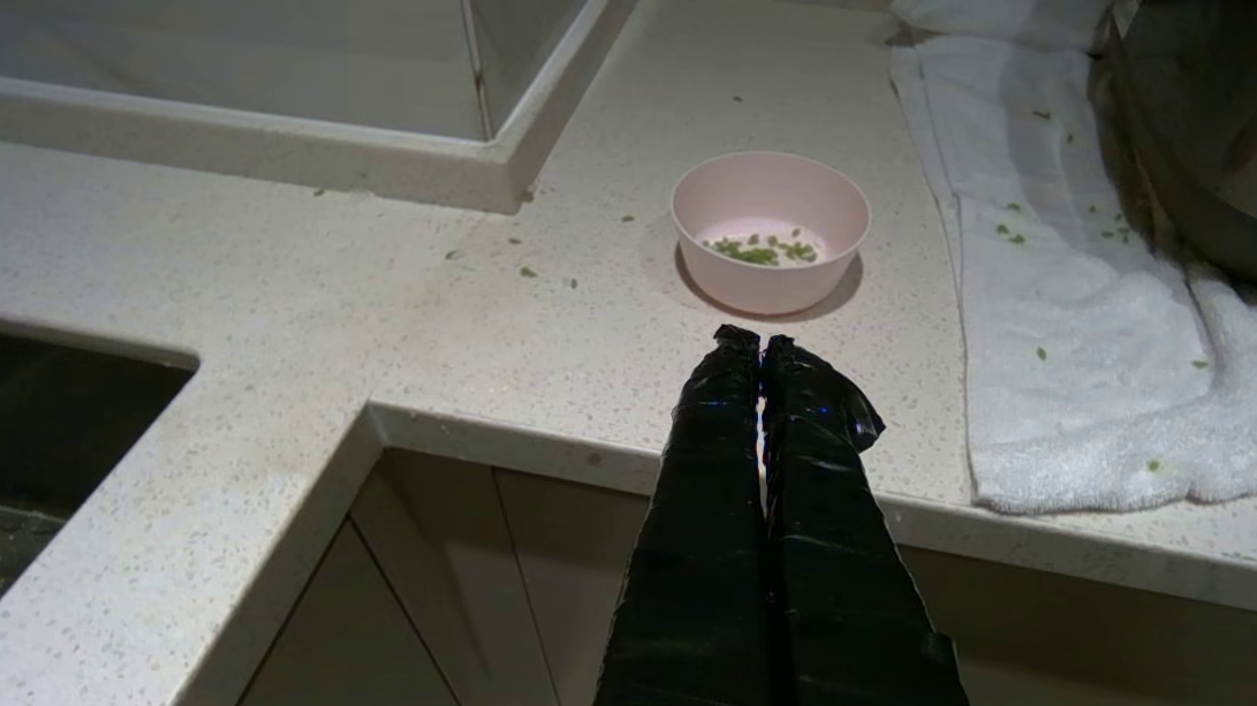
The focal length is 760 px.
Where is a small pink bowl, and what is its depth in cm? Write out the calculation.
Pixel: (769, 194)
Edge pixels: (679, 232), (865, 232)
Apparent span = 865 - 679 = 186 px
Actual span ≈ 11.4 cm
Depth = focal length * actual span / apparent span = 760 * 11.4 / 186 = 46.6 cm
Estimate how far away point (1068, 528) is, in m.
0.366
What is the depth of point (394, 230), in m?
0.492
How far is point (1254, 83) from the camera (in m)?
0.391
